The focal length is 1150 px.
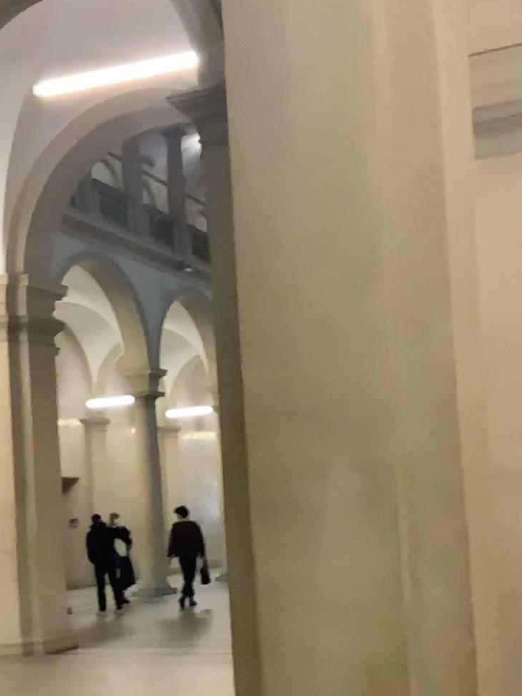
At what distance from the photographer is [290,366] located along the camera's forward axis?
13.3 ft

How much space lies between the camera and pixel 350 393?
154 inches

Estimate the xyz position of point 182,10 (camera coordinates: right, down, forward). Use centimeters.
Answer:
(-30, -128, 452)

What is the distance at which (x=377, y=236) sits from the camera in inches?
157

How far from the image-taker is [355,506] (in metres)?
3.87

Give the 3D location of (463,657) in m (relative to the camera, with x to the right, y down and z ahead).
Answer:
(0.69, 1.06, 3.91)

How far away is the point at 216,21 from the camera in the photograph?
442 centimetres

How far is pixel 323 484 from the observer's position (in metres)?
3.94

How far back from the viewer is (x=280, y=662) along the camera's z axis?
3.91 metres

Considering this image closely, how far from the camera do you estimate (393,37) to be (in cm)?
422

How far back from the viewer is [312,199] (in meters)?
4.06
